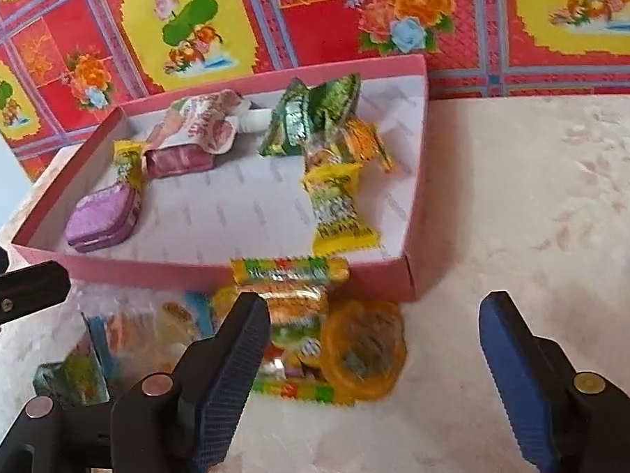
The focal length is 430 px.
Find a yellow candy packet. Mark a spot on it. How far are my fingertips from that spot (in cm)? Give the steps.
Where the fingertips would meet: at (379, 306), depth ≈ 12.9 cm
Yellow candy packet: at (331, 184), depth ≈ 20.7 cm
Forward = object depth - fingertip depth = 20.7 - 12.9 = 7.8 cm
Right of the fingertips ≈ -2.3 cm
Down from the fingertips ≈ -3.8 cm
Total distance = √(forward² + right² + down²) = √(7.8² + (-2.3)² + (-3.8)²) = 9.0 cm
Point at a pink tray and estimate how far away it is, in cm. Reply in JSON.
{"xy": [249, 206], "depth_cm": 24.8}
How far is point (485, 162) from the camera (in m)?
0.24
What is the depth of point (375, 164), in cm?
22.9
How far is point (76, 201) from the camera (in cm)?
28.9
